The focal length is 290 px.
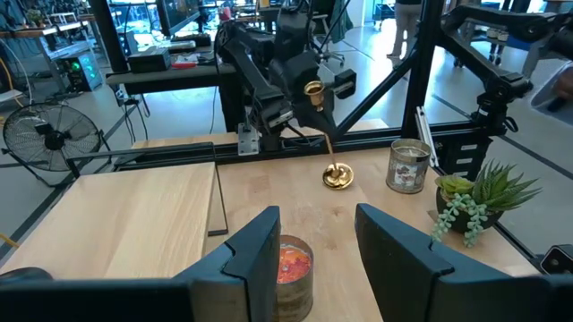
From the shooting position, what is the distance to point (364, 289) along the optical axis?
0.411 meters

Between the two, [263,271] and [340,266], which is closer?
[263,271]

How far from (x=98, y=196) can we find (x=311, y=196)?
14.47 inches

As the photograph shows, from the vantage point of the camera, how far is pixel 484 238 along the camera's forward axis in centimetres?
48.3

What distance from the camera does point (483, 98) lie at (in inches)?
30.17

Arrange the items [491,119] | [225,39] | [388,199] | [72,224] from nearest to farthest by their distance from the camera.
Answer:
[72,224] → [388,199] → [225,39] → [491,119]

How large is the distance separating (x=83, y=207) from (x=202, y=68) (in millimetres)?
700

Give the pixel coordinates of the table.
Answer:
(318, 246)

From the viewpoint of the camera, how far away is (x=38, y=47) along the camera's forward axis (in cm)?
348.8

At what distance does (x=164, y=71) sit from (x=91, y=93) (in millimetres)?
3720

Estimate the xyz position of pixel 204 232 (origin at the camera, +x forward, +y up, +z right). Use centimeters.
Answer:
(31.4, -7.3, -9.1)

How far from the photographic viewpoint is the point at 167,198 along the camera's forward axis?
1.202ft

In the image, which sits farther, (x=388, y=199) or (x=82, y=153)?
(x=82, y=153)

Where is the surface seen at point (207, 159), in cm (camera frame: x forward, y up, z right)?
(70.0, 1.2, -19.7)

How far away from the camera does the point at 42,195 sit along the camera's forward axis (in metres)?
1.989

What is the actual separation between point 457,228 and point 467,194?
0.064 metres

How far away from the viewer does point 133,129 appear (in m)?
2.747

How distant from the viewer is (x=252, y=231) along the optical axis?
0.081m
